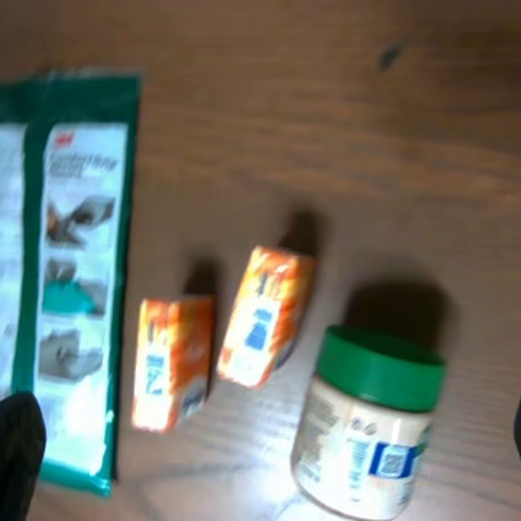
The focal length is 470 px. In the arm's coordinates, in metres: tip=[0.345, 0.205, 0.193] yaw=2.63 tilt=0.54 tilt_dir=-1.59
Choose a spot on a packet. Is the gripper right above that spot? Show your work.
Packet: pixel (51, 222)
Going straight down, the gripper lands at: (351, 339)
Error right in the image ~ -0.219 m
Error up in the image ~ 0.069 m
Image right, in the arm's axes = (cos(yaw), sin(yaw)) = (cos(2.63), sin(2.63)) = (-0.872, 0.490)
Image up, in the arm's axes = (-sin(yaw), cos(yaw)) = (-0.490, -0.872)
Move = error right * image right + error up * image up = -0.219 * (-0.872, 0.490) + 0.069 * (-0.490, -0.872) = (0.157, -0.167) m
Target = tip + move = (0.345, 0.205) + (0.157, -0.167) = (0.502, 0.038) m
Length of the move = sqrt(0.157**2 + (-0.167)**2) = 0.229 m
Lined up (within 0.02 m)? 0.229 >= 0.02, so no
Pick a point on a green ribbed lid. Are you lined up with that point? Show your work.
Green ribbed lid: pixel (377, 366)
Going straight down, the gripper lands at: (351, 339)
Error right in the image ~ 0.013 m
Error up in the image ~ -0.011 m
Image right, in the arm's axes = (cos(yaw), sin(yaw)) = (cos(2.63), sin(2.63)) = (-0.872, 0.490)
Image up, in the arm's axes = (-sin(yaw), cos(yaw)) = (-0.490, -0.872)
Move = error right * image right + error up * image up = 0.013 * (-0.872, 0.490) + (-0.011) * (-0.490, -0.872) = (-0.006, 0.016) m
Target = tip + move = (0.345, 0.205) + (-0.006, 0.016) = (0.339, 0.221) m
Length of the move = sqrt((-0.006)**2 + 0.016**2) = 0.017 m
Lined up (within 0.02 m)? 0.017 < 0.02, so yes
